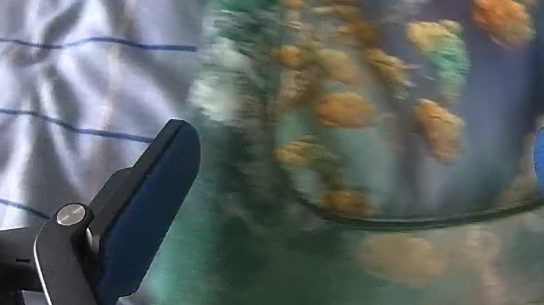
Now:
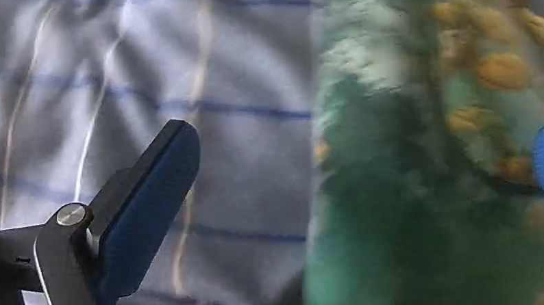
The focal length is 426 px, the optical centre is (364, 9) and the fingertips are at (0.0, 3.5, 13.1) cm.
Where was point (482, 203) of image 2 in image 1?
[309, 232]
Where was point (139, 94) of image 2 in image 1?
[64, 121]
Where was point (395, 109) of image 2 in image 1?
[226, 140]
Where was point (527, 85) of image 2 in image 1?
[368, 123]
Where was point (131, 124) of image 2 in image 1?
[57, 145]
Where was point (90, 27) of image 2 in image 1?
[35, 67]
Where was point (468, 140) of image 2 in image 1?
[297, 173]
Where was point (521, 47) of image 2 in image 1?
[364, 86]
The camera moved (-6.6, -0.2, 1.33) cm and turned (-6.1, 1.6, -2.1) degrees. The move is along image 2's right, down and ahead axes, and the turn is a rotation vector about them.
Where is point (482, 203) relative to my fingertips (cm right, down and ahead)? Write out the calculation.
Match in image 1: (309, 232)
Lens distortion: too large to triangulate
Depth ≈ 12.8 cm
Right of the camera ≈ 4.0 cm
Down from the camera ≈ 6.5 cm
Offset = (right, down, depth) - fingertips = (4.0, 6.5, 12.8) - (0.0, 3.5, 13.1) = (4.0, 3.0, -0.3) cm
Is that point where the fingertips would close? no
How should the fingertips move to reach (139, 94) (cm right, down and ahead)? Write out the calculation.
Match in image 1: (64, 121)
Lens distortion: too large to triangulate
Depth ≈ 16.2 cm
Right of the camera ≈ -9.6 cm
Down from the camera ≈ 3.6 cm
Offset = (right, down, depth) - fingertips = (-9.6, 3.6, 16.2) - (0.0, 3.5, 13.1) = (-9.6, 0.1, 3.1) cm
Is that point where the fingertips would close? no
